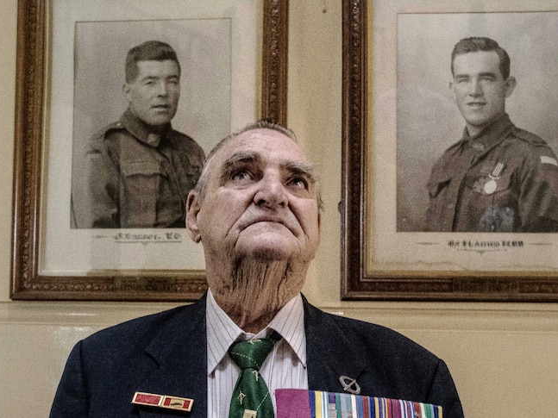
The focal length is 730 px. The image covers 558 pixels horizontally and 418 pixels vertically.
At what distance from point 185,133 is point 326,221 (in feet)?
1.43

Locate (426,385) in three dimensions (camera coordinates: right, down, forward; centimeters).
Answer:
(31, 37, 152)

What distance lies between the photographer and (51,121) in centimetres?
199

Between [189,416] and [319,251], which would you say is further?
[319,251]

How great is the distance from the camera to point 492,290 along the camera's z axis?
6.03 ft

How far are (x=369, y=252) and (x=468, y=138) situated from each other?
388 millimetres

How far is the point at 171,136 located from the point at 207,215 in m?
0.52

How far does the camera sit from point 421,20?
74.9 inches

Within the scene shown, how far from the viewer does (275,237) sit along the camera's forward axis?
1393 millimetres

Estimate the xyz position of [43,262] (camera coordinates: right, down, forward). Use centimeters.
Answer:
(-62, 14, 195)

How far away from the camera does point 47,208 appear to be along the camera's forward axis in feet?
6.46

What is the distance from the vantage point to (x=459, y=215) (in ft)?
6.09

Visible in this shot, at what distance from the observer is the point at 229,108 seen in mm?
1938

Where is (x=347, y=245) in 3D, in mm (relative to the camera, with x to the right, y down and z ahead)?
(176, 92, 1869)

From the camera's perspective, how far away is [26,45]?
199 cm

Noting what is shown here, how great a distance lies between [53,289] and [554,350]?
1286 millimetres

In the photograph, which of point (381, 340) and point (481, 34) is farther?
point (481, 34)

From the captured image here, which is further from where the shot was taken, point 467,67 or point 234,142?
point 467,67

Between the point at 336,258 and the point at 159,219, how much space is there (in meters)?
0.47

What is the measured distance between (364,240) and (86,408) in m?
0.78

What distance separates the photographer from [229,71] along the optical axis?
6.37 ft
